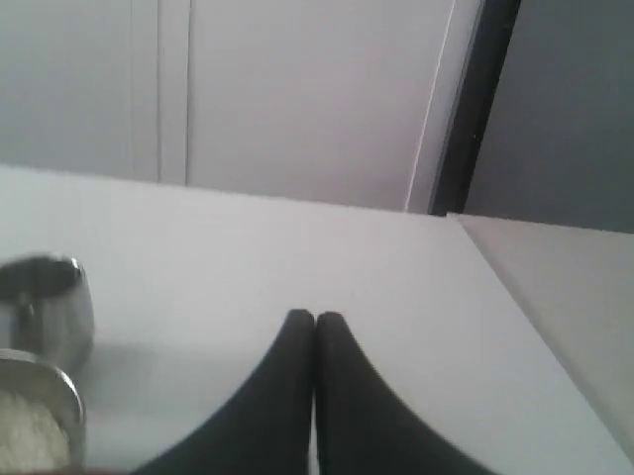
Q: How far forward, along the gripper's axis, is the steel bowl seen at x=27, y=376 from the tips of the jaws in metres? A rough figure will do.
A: about 0.16 m
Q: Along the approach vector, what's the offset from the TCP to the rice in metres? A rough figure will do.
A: about 0.13 m
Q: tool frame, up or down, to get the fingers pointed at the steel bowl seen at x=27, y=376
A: down
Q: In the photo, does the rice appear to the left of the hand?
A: yes
